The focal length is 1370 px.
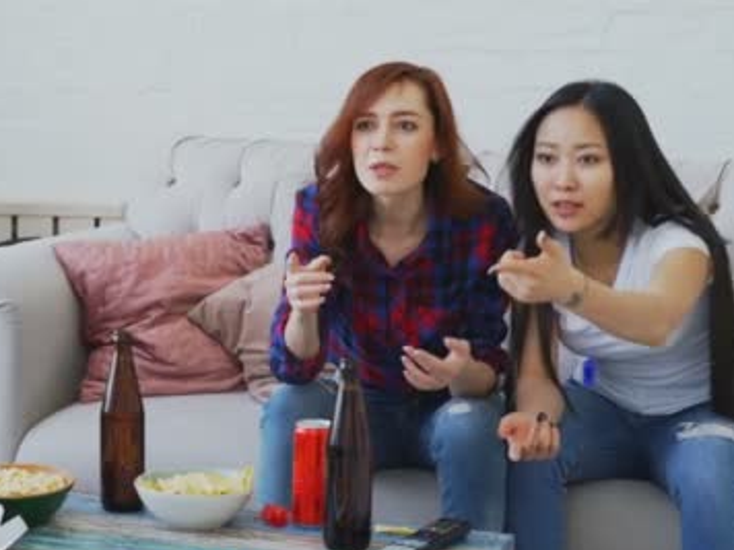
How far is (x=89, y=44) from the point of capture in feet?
10.5

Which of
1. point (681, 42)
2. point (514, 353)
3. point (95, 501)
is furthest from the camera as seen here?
point (681, 42)

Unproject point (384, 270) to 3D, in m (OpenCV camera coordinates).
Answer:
(0.03, -0.01, 2.03)

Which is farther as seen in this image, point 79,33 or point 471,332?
point 79,33

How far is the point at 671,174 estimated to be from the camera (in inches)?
79.5

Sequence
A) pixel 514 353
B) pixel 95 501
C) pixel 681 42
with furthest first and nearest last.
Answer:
1. pixel 681 42
2. pixel 514 353
3. pixel 95 501

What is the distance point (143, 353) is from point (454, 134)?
0.71 metres

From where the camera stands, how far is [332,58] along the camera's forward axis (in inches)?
120

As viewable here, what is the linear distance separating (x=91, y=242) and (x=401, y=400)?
73cm

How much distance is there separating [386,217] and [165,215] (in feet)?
2.38

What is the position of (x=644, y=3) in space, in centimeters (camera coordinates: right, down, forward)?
(57, -56, 285)

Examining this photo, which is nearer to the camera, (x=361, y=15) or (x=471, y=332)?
(x=471, y=332)

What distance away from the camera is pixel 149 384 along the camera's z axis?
2356mm

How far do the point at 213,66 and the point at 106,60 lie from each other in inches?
10.6

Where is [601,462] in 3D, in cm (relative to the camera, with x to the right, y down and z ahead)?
(34, 27, 200)

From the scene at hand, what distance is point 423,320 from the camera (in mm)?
2022

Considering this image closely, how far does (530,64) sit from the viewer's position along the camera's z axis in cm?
293

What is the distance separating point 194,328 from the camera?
240 centimetres

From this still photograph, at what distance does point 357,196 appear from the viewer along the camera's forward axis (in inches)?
80.6

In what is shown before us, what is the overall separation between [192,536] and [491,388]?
1.96 feet

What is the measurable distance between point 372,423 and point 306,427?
0.35 m

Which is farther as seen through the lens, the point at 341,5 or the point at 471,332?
the point at 341,5

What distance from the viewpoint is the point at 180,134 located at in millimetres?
3164
